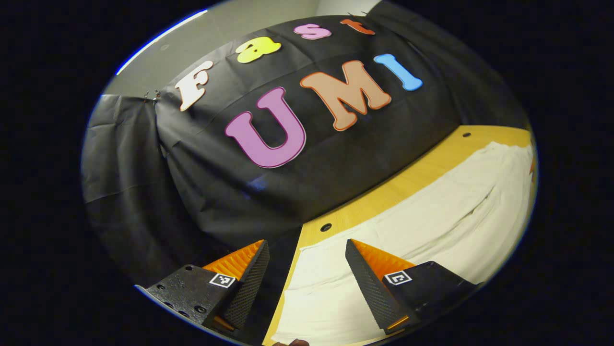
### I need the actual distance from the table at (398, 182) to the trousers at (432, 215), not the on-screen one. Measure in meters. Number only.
0.302

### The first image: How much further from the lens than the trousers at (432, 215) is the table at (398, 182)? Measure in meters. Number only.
0.283

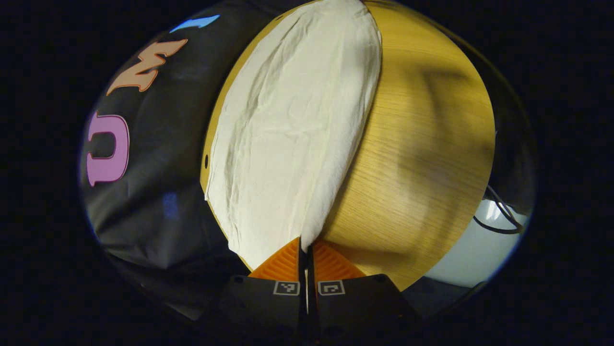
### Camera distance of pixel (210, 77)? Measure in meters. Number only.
0.414

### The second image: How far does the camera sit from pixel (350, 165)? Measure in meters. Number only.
0.103

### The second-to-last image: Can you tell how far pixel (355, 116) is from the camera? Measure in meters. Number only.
0.583

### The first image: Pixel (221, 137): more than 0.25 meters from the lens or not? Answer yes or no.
yes

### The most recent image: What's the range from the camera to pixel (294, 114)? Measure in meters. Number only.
0.135

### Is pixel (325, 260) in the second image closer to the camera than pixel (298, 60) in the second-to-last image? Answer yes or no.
yes

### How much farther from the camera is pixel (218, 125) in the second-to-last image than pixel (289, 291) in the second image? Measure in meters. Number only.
0.511

